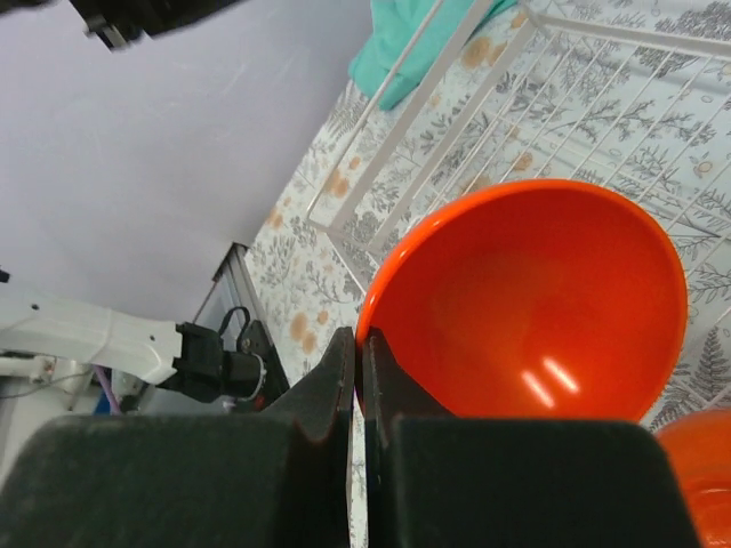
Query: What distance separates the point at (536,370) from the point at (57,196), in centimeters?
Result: around 76.3 centimeters
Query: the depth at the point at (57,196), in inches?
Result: around 27.1 inches
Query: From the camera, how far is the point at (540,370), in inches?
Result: around 7.3 inches
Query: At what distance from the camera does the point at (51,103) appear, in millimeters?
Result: around 618 millimeters
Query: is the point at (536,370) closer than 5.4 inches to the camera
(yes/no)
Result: no
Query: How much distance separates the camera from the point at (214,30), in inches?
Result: around 25.3 inches
